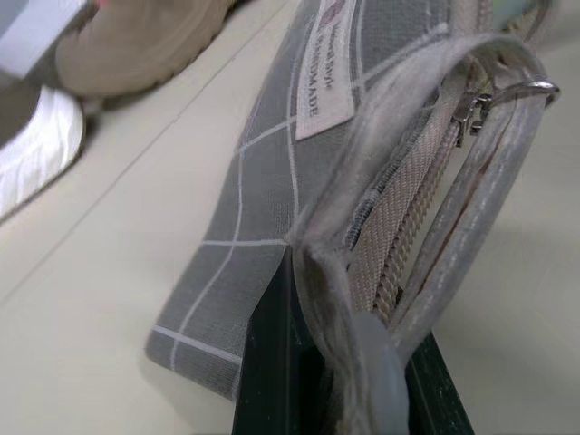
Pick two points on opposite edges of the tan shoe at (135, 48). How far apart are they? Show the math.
Physical span: about 11.9 cm
Edges: (57, 48), (204, 48)
Apparent span = 204 - 57 = 147 px
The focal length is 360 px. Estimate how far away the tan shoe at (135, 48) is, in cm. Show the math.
Depth = focal length * physical span / apparent span = 360 * 11.9 / 147 = 29.1 cm
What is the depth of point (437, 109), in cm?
7.1
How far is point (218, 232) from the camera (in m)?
0.15
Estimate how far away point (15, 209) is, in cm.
28.4
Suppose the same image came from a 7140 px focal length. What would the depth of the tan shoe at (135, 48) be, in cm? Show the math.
Depth = focal length * physical span / apparent span = 7140 * 11.9 / 147 = 578.0 cm
